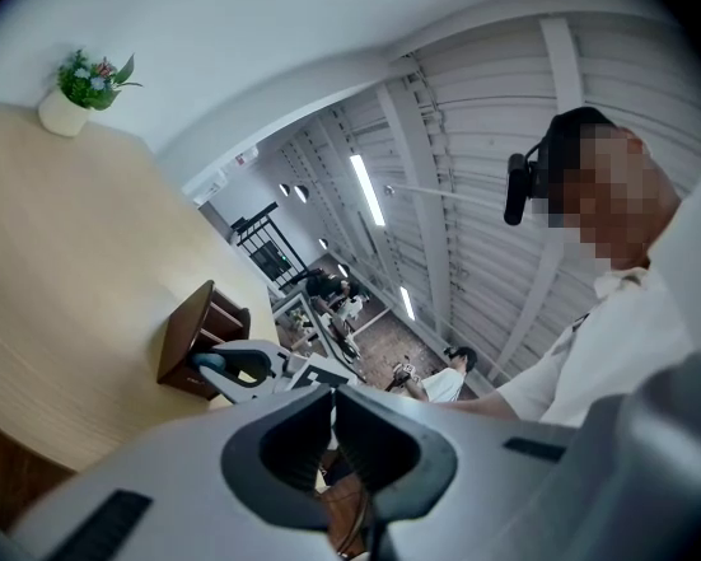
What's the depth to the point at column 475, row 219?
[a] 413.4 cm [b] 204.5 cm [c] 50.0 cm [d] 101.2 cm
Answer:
[b]
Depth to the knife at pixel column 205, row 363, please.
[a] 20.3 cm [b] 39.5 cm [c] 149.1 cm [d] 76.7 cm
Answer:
[a]
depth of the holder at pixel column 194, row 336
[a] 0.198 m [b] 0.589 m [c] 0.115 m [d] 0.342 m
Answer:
[a]
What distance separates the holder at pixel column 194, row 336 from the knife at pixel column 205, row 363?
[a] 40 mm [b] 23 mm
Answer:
[a]
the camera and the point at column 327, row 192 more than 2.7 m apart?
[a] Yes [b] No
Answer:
[a]
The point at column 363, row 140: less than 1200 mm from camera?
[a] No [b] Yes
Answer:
[a]
